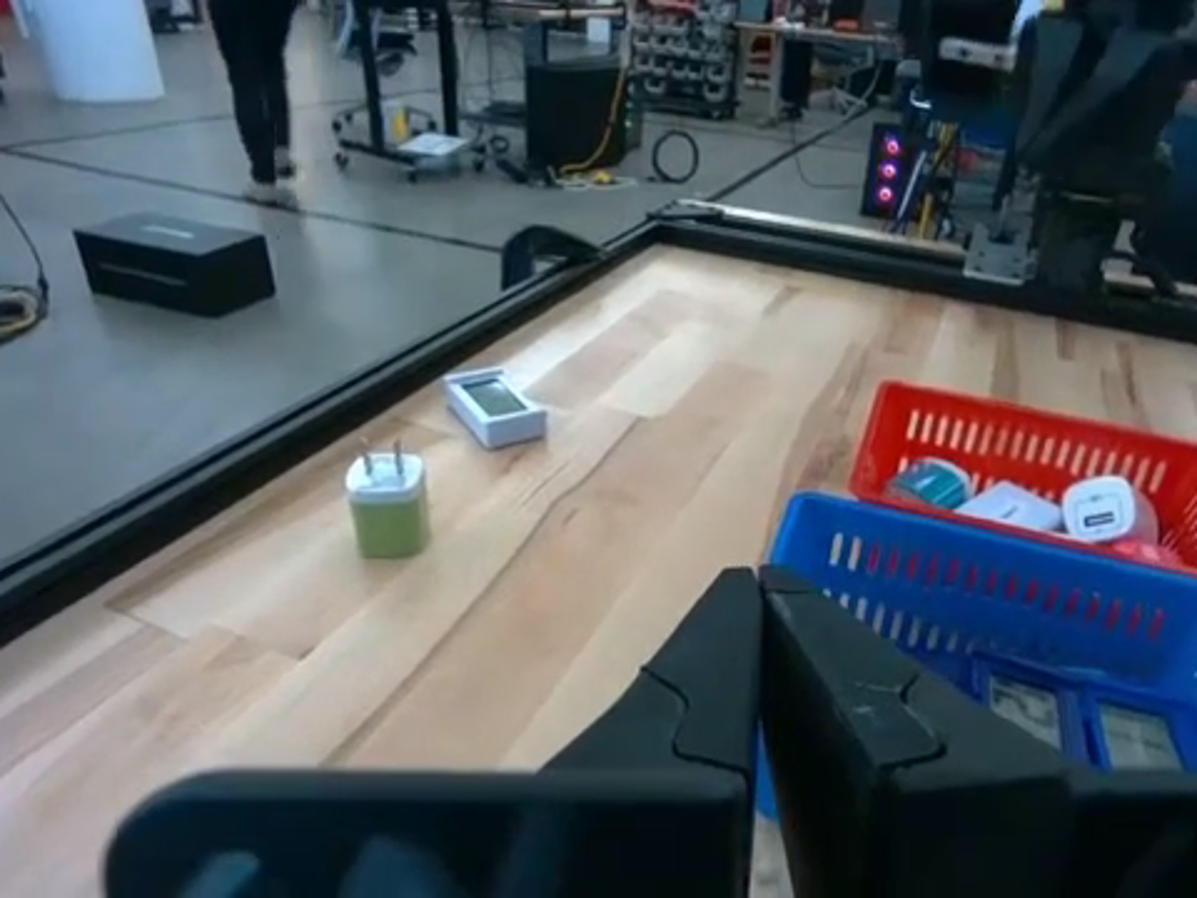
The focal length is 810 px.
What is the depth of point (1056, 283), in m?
0.664
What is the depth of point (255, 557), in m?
0.335
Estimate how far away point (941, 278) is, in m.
0.692
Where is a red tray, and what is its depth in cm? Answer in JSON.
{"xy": [1006, 440], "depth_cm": 38.4}
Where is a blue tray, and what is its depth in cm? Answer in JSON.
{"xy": [961, 589], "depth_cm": 29.5}
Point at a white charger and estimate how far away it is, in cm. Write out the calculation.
Pixel: (1110, 512)
Edges: (1063, 508), (1153, 508)
Apparent span = 1153 - 1063 = 90 px
Real span ≈ 3.7 cm
Depth = focal length * real span / apparent span = 810 * 3.7 / 90 = 33.3 cm
